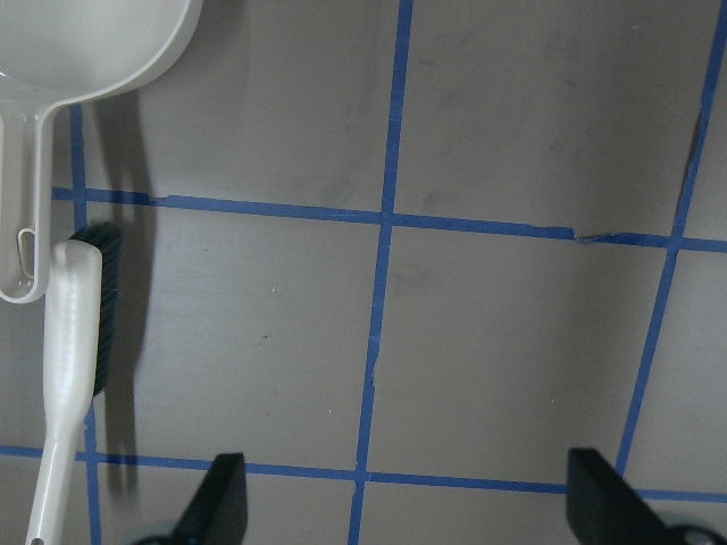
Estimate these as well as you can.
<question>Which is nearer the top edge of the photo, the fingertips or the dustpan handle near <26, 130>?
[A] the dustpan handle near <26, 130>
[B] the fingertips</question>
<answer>[A] the dustpan handle near <26, 130></answer>
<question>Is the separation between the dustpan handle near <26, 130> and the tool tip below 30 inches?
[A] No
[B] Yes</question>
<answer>[B] Yes</answer>
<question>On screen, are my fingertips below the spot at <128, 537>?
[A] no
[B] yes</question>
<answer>[A] no</answer>
